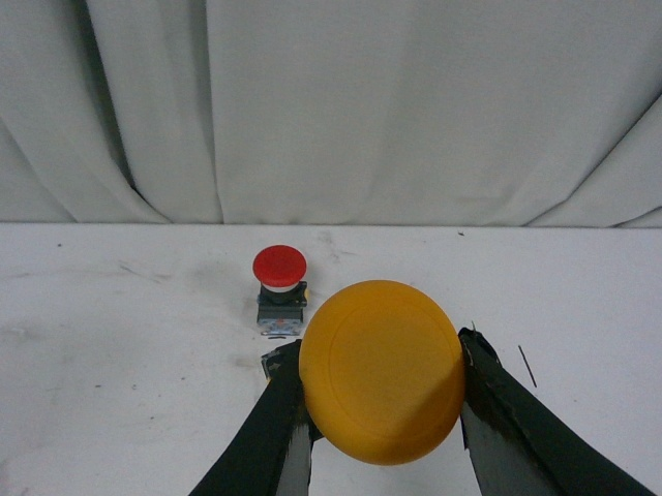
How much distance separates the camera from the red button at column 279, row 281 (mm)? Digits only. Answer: 290
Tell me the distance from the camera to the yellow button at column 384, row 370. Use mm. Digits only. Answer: 84
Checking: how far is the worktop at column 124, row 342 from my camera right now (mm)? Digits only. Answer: 327
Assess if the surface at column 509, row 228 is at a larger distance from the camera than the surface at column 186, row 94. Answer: yep
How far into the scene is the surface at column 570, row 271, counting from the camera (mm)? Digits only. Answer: 421
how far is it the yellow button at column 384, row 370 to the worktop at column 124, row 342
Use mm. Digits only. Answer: 304
